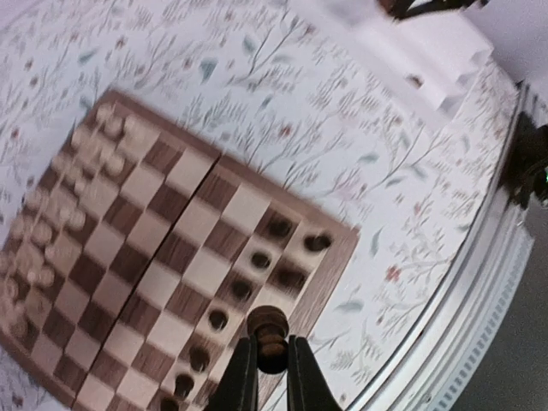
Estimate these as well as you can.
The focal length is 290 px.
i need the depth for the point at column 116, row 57 0.305 m
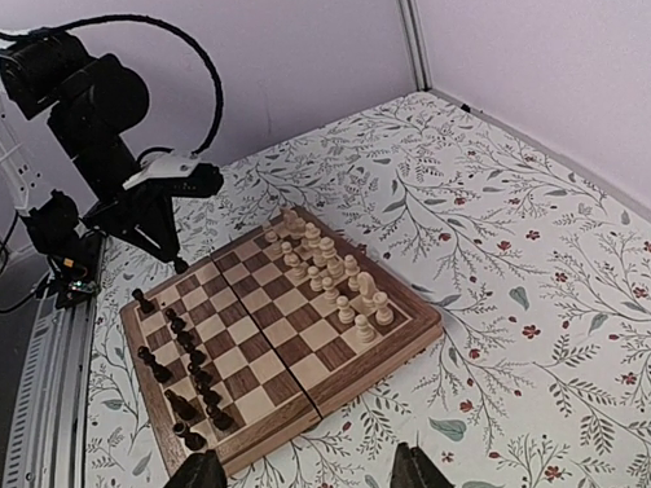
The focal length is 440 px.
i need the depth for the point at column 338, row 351 0.400 m
